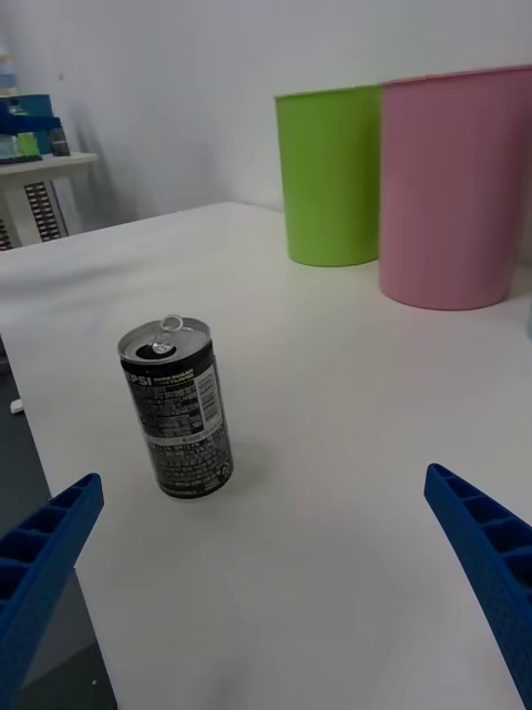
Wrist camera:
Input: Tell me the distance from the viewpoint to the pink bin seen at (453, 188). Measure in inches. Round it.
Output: 16
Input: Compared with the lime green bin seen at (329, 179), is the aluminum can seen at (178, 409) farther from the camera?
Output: No
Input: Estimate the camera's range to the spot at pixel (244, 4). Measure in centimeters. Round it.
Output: 81
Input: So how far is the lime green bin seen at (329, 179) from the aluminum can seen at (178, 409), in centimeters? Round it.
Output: 44
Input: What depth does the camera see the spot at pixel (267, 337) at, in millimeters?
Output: 455
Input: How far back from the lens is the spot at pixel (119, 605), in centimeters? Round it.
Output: 22
